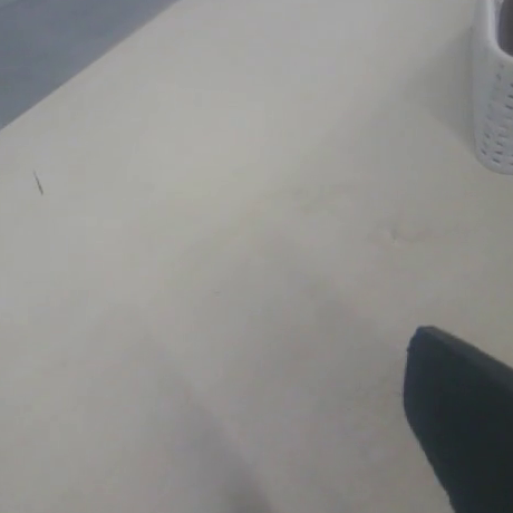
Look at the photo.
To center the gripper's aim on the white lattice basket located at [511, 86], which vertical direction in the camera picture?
Up in the wrist-cam view.
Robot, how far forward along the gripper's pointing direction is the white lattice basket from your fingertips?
15.4 cm along the approach axis.
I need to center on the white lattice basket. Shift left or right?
For the white lattice basket, it's right.
